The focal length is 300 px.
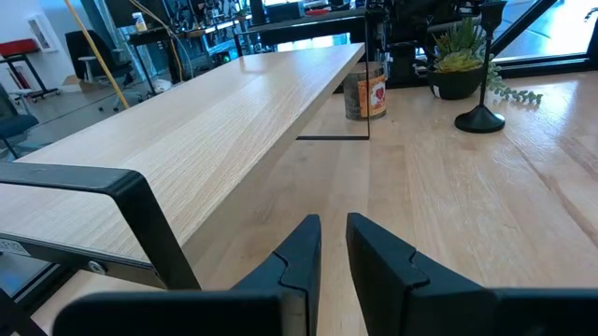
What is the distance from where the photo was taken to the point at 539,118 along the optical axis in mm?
458

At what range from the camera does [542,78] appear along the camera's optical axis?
600mm

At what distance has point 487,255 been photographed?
0.262 meters

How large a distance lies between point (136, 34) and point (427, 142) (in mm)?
4527

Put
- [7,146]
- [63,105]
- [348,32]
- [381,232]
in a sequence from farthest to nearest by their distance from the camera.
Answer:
[63,105]
[7,146]
[348,32]
[381,232]

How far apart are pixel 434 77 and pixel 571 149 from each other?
263mm

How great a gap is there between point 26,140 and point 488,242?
4.790m

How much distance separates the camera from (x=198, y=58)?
15.848 feet

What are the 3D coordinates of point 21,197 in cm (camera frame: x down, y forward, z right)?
(1.4, 16.6, -15.5)

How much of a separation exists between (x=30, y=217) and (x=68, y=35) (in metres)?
5.375

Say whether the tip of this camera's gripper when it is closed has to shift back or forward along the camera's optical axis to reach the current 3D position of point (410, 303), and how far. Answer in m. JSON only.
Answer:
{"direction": "back", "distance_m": 0.053}

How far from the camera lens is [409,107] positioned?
576 millimetres

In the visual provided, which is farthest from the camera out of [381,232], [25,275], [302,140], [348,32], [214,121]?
[302,140]

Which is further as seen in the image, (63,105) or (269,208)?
(63,105)

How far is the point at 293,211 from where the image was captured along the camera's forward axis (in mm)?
361

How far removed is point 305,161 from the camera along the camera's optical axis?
1.508ft

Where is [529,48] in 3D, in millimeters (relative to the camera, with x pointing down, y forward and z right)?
(-277, 671, 511)

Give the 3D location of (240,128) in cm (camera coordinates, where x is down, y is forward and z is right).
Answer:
(-2.9, 20.7, -4.2)

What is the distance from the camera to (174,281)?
107 millimetres

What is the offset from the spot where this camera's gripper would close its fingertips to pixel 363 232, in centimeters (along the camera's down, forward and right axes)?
(-0.1, -2.3, 0.8)

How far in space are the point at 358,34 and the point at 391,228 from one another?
0.270 metres

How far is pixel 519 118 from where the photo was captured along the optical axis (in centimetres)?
46.9

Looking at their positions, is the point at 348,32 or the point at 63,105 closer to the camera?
the point at 348,32

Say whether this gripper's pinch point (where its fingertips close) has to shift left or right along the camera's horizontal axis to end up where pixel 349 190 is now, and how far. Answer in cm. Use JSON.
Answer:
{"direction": "right", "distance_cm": 5.0}

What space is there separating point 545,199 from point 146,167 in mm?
368

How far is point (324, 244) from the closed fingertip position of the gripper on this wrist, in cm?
20.5

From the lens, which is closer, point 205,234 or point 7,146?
point 205,234
